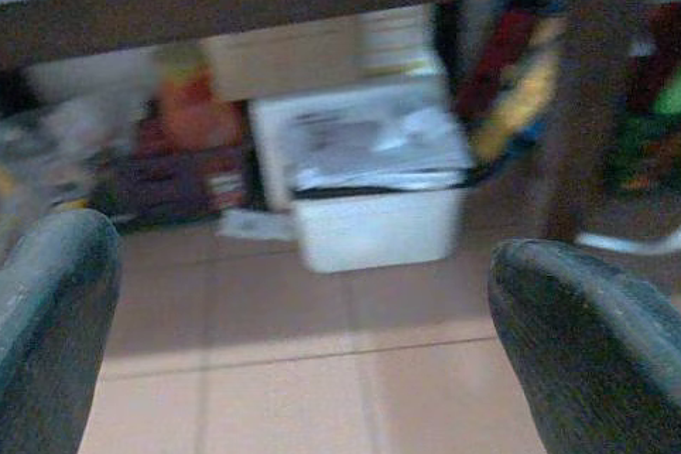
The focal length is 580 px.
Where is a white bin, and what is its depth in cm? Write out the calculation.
Pixel: (394, 228)
Edges: (299, 237), (458, 225)
Apparent span = sqrt((458 - 299)^2 + (237 - 225)^2) = 159 px
True span: about 29.8 cm
Distance = focal length * true span / apparent span = 580 * 29.8 / 159 = 108.7 cm
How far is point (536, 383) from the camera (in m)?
0.09
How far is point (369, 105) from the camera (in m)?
1.10
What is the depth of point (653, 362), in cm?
6.3
